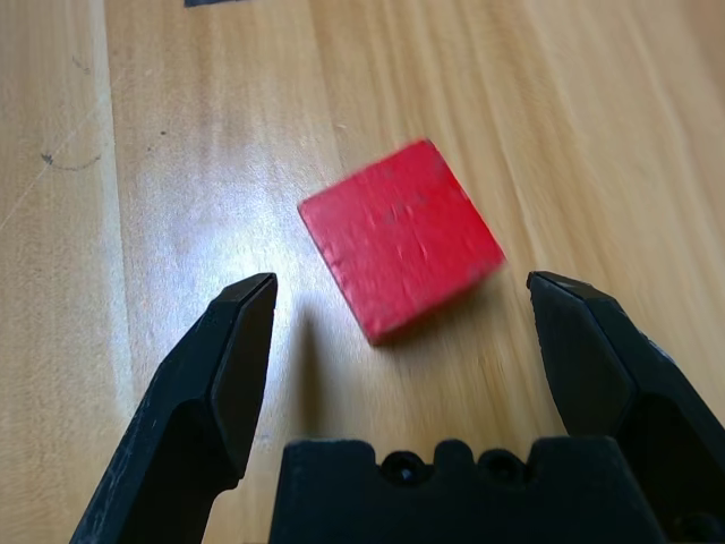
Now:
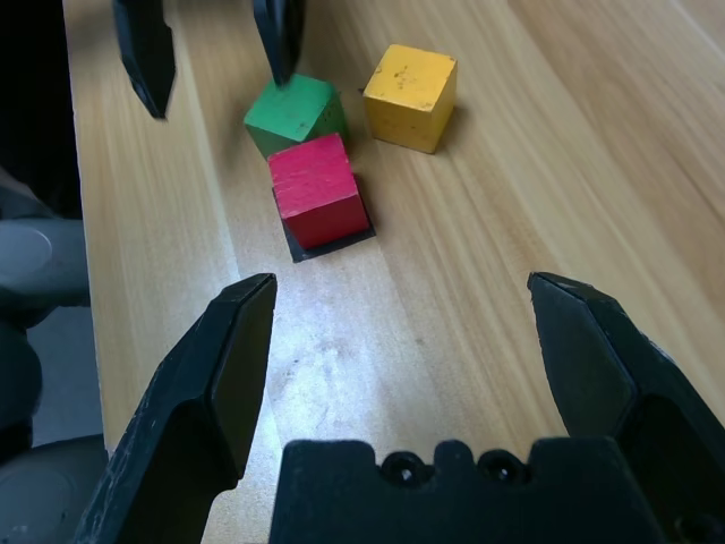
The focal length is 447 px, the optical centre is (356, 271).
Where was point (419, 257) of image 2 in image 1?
[361, 26]
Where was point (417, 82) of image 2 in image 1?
out of view
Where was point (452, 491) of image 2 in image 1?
on the gripper
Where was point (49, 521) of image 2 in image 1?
out of view
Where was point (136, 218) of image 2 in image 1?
out of view
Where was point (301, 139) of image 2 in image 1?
out of view
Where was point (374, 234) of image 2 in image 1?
out of view
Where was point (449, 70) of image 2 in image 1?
out of view
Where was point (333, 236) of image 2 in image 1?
out of view
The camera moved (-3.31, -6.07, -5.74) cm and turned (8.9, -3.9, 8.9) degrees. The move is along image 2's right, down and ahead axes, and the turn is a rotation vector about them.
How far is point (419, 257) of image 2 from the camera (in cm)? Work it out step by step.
In image 1: (361, 26)
Lens distortion: small
Corrected for the turn = (361, 26) rotated by (-8.9, 3.9, -8.9) degrees = (360, 109)
Parallax in y = 109 - 257 = -148 px
Pixels from centre = 109 - 271 = -162 px
Depth = (focal length × move down - pixels from centre × move ahead) / parallax = (447 × (-6.07) - (-162) × (-5.74)) / (-148) = (-2713.29 - 929.88) / (-148) = -3643.17 / (-148) = 24.6 cm
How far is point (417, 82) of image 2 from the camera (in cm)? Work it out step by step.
In image 1: out of view, so can't triangulate
Depth ≈ 23.6 cm
